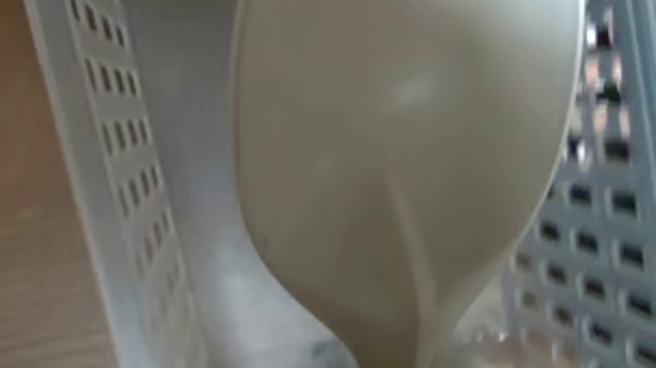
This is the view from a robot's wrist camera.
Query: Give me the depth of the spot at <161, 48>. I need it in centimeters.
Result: 21.5 cm
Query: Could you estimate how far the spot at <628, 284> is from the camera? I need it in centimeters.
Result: 17.4 cm
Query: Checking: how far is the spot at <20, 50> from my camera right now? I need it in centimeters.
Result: 21.2 cm
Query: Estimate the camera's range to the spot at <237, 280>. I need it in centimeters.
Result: 22.6 cm
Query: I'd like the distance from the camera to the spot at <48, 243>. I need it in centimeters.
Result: 21.9 cm
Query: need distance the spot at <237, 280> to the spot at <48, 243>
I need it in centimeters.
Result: 5.7 cm
